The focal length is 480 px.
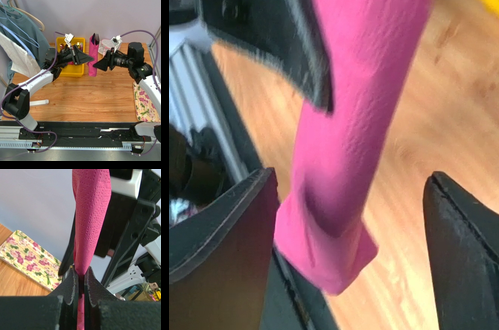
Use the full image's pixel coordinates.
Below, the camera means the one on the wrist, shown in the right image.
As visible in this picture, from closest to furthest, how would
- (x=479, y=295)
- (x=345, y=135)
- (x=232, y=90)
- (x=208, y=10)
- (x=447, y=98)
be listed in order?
(x=479, y=295), (x=345, y=135), (x=208, y=10), (x=447, y=98), (x=232, y=90)

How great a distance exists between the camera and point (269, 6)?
6.04 inches

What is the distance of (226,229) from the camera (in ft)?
0.33

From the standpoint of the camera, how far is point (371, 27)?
0.12 metres

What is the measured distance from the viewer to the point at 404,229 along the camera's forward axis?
1.651ft

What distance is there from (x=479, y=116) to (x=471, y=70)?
0.184 ft

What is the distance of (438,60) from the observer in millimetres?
538

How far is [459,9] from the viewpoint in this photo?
1.780ft

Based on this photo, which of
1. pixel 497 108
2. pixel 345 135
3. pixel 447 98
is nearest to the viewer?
pixel 345 135

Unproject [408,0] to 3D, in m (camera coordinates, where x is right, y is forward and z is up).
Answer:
(0.018, 0.115, 0.041)

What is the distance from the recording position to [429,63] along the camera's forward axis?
0.54 m

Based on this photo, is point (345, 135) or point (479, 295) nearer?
point (479, 295)

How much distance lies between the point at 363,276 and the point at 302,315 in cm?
8.7

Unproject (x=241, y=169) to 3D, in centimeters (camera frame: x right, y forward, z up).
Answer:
(-12.6, 67.0, -0.5)

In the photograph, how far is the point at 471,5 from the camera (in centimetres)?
53.4

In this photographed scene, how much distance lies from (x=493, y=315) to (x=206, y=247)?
5.1 centimetres

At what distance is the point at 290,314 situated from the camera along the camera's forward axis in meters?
0.55

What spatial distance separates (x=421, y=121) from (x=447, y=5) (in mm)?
149

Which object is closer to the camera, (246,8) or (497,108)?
(246,8)

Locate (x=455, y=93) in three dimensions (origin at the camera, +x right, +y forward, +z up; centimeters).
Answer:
(13.2, 51.4, 7.8)

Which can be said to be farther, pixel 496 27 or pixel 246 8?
pixel 496 27

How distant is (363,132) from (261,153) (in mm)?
535

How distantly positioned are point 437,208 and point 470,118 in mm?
394
